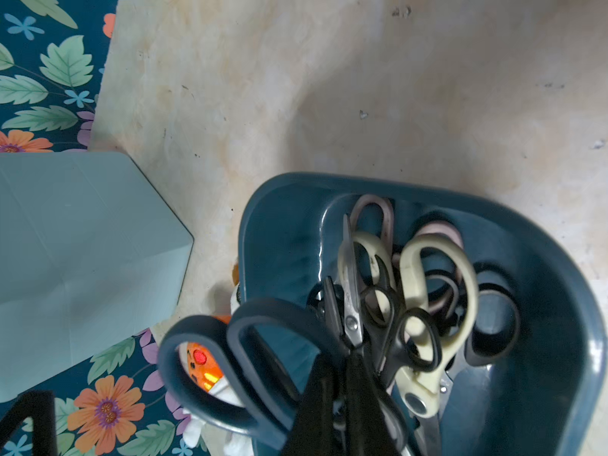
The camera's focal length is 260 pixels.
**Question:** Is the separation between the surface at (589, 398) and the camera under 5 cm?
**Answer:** No.

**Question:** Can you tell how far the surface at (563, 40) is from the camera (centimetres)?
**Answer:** 9.8 cm.

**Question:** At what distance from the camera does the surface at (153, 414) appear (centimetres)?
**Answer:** 48.9 cm.

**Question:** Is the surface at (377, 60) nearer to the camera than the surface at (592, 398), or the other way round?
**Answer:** The surface at (592, 398).

